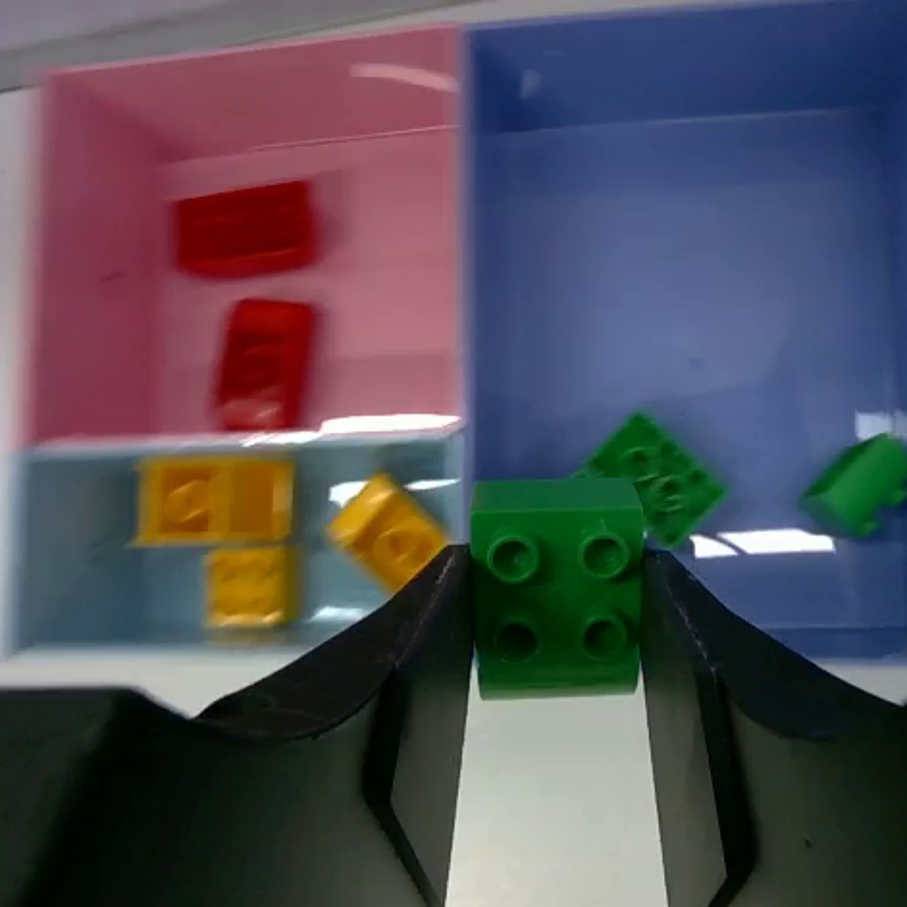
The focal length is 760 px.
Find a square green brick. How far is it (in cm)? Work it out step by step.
Location: (557, 613)
Edges: (555, 481), (563, 694)
Span in the image = √((563 - 555)² + (694 - 481)²) = 213 px
True span ≈ 4.1 cm
Depth = focal length · true span / span in the image = 760 · 4.1 / 213 = 14.6 cm
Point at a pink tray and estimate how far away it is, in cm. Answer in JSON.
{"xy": [64, 251], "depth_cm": 29.0}
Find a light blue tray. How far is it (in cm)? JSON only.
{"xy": [33, 559], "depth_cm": 27.2}
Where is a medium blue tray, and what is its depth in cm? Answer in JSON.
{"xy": [717, 232], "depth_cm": 31.8}
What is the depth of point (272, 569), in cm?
30.6
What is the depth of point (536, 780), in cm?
30.8
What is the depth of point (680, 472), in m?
0.288
